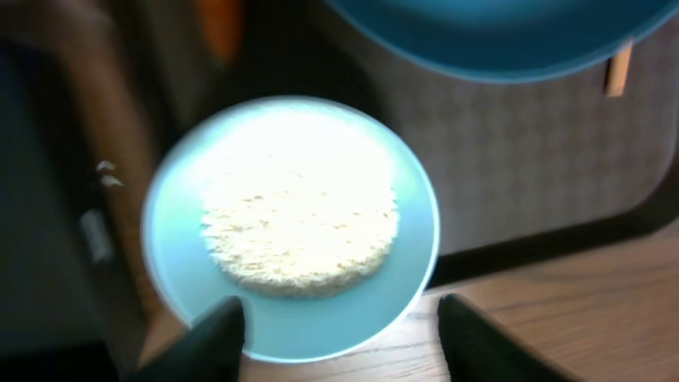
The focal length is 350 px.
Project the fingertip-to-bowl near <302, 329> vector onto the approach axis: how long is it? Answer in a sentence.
For the fingertips to be even with the bowl near <302, 329>, the arm must advance 5.2 centimetres.

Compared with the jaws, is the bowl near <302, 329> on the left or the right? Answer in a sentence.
To reach the bowl near <302, 329>, the hand has to go left.

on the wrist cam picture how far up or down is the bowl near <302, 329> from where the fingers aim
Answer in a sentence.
The vertical component of the bowl near <302, 329>'s offset from the gripper axis, in the wrist image, is 6.4 centimetres down.

